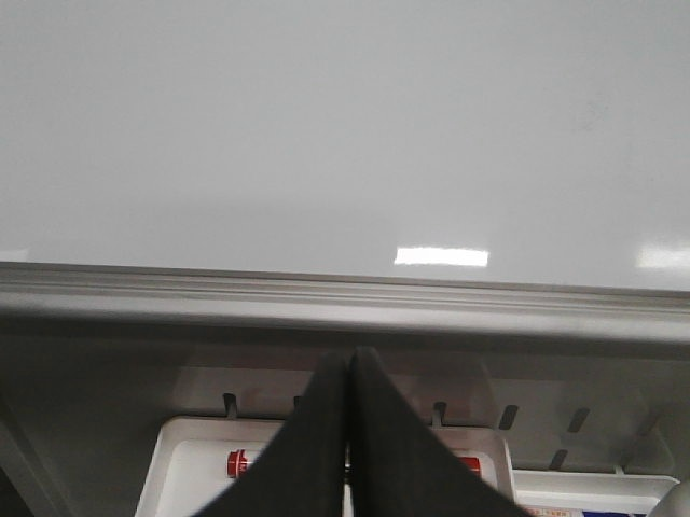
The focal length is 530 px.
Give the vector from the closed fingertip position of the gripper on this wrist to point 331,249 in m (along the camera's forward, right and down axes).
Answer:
(0.079, -0.007, -0.031)

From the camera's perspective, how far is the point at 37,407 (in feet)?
1.008

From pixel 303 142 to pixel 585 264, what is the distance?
113mm

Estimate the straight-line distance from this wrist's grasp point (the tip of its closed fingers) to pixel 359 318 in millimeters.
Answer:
79

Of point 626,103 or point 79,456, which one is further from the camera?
point 79,456

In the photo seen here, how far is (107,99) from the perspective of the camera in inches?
7.75

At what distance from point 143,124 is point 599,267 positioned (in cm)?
17.6

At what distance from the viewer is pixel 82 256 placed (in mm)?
197

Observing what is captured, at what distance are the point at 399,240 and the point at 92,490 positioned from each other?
0.309m

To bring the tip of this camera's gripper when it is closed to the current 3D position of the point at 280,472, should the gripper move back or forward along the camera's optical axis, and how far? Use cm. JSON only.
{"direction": "back", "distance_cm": 4.7}

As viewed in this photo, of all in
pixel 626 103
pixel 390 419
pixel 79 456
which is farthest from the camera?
pixel 79 456

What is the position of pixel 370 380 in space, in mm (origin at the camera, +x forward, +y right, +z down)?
(96, 4, 24)

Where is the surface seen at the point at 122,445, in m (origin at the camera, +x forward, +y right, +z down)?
(0.332, -0.142, 0.124)

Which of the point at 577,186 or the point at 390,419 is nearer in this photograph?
the point at 390,419

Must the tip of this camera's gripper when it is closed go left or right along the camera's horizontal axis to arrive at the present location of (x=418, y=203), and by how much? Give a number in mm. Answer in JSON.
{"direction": "right", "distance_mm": 25}

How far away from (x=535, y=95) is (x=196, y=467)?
0.260 metres

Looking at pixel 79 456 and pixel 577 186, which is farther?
pixel 79 456

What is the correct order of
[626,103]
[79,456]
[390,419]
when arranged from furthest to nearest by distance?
[79,456]
[626,103]
[390,419]

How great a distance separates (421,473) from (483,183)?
14.3cm

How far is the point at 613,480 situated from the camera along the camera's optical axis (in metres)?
0.328

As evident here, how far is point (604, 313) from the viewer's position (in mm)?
194

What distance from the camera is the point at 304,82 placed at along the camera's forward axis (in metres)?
0.196

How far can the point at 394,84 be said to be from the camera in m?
0.196

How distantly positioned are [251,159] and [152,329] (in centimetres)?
7.4

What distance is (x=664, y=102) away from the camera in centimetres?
19.5

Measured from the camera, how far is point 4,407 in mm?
308

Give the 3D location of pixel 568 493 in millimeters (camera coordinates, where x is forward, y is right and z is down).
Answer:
(333, 137, 154)
